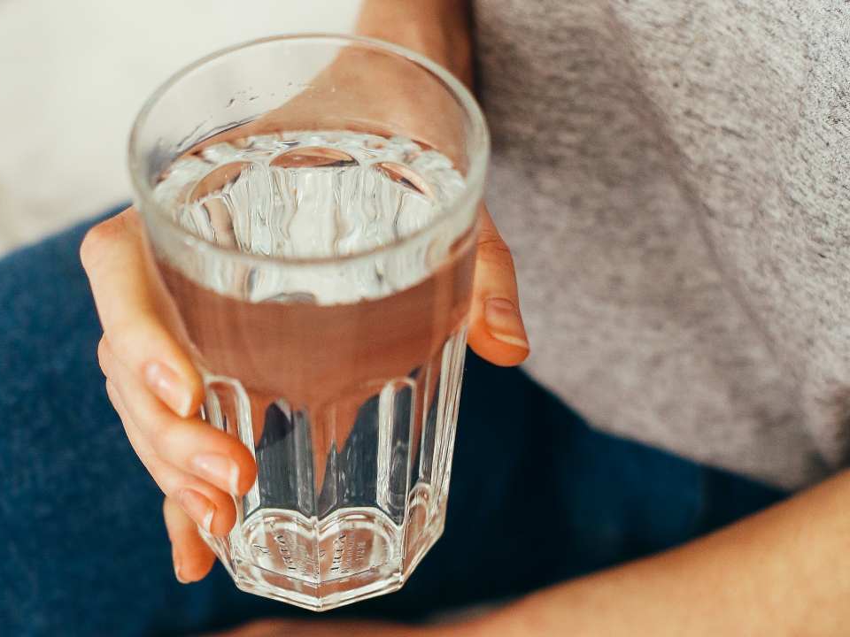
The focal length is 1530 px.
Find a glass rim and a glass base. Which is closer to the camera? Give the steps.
Glass rim: at (341, 39), depth ~ 37.9 cm
Glass base: at (333, 556), depth ~ 42.6 cm
Depths: 37.9 < 42.6
Answer: glass rim
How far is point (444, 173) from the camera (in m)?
0.37
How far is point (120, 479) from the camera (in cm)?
51.5
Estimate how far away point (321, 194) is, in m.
0.40
